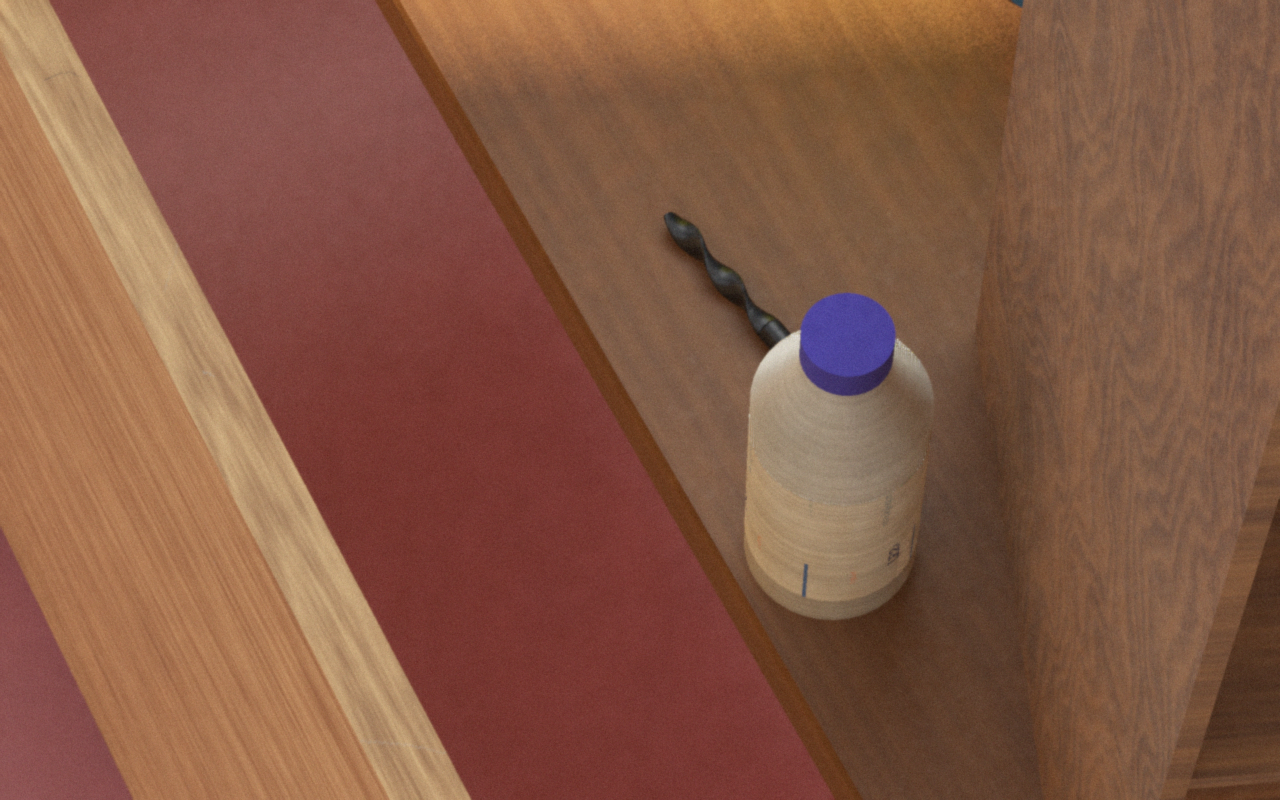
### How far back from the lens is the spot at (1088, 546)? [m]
1.16

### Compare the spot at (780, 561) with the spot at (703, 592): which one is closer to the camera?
spot at (780, 561)

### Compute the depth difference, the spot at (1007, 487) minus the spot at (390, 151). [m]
-1.16

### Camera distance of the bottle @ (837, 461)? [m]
1.24

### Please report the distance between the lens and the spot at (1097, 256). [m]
1.10

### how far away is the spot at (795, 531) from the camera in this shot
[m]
1.28

